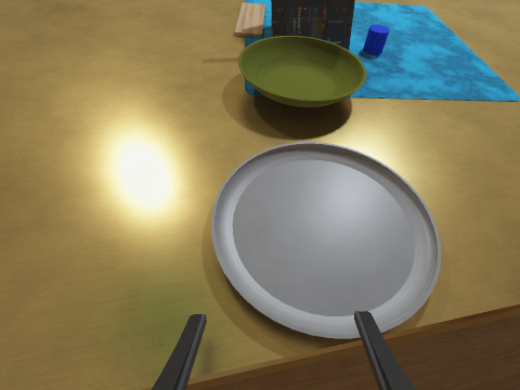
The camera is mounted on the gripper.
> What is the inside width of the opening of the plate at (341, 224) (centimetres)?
14.3
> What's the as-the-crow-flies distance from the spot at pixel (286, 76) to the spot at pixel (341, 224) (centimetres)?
18.7
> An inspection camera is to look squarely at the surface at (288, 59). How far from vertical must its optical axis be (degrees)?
34
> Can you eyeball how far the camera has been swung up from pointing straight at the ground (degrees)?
39
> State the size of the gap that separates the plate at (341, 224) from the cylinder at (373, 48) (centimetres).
19.7
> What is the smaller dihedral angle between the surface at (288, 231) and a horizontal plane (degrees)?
0
